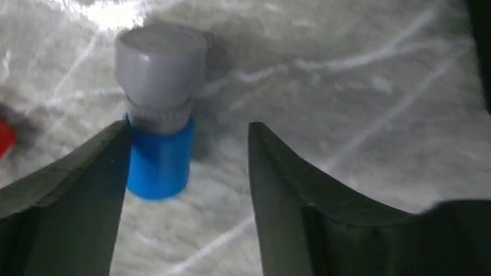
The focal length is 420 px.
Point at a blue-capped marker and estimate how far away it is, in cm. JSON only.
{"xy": [159, 55], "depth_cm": 13.1}
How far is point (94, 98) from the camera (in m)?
0.181
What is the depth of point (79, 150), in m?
0.112
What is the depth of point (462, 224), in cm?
3.2
